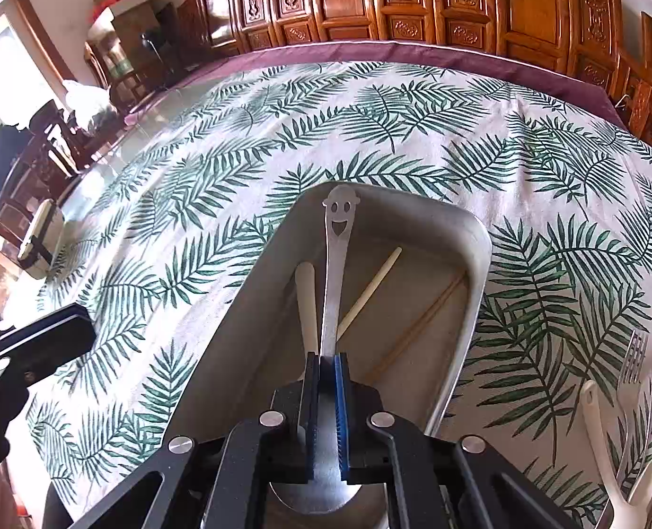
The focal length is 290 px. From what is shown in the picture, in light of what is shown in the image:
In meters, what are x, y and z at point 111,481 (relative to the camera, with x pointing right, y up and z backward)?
(-0.194, -0.186, -0.150)

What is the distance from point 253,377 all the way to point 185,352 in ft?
0.224

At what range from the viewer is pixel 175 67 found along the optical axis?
121.8 cm

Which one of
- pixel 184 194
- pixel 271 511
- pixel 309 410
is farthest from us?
pixel 184 194

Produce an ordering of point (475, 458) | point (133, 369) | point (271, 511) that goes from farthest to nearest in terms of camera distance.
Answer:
1. point (133, 369)
2. point (271, 511)
3. point (475, 458)

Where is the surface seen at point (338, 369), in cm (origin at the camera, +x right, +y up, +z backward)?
(0.5, -4.0, -10.7)

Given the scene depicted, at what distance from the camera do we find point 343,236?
0.145 metres

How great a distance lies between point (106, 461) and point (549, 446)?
35.1 centimetres

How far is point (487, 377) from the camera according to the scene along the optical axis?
0.492ft

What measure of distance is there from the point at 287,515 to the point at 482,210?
267 mm

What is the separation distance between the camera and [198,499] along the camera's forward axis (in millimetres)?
54

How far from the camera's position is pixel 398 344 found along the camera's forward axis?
0.173m

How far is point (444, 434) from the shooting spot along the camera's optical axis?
13.9 cm

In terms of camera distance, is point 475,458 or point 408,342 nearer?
point 475,458

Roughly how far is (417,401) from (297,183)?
0.718 ft

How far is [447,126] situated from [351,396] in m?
0.309

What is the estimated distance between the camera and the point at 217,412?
15.3cm

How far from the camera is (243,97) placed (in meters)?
0.456

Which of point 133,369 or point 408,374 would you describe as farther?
point 133,369

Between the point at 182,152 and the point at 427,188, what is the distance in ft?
1.186

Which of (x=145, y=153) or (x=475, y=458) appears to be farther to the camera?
(x=145, y=153)

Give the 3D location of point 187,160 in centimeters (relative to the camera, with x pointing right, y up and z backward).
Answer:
(-19.9, 15.4, -37.1)

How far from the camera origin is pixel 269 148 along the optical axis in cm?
32.8
